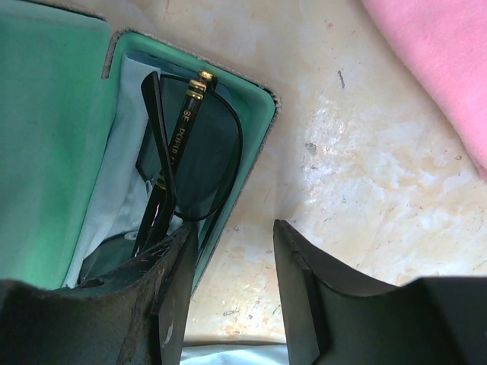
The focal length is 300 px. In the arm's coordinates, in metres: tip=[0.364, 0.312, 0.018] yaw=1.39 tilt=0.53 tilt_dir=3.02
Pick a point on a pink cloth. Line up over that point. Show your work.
Pink cloth: pixel (434, 68)
Going straight down, the gripper lands at: (236, 223)
Error right in the picture ≈ 0.071 m
Error up in the picture ≈ 0.074 m
Picture right, in the arm's axes = (cos(yaw), sin(yaw)) = (cos(1.39), sin(1.39)) = (0.180, 0.984)
Picture up, in the arm's axes = (-sin(yaw), cos(yaw)) = (-0.984, 0.180)
Move = error right × picture right + error up × picture up = 0.071 × (0.180, 0.984) + 0.074 × (-0.984, 0.180) = (-0.060, 0.083) m
Target = tip + move = (0.364, 0.312) + (-0.060, 0.083) = (0.304, 0.395) m
Length of the move = √((-0.060)² + 0.083²) = 0.102 m
Lined up already (within 0.02 m)? 0.102 ≥ 0.02, so no
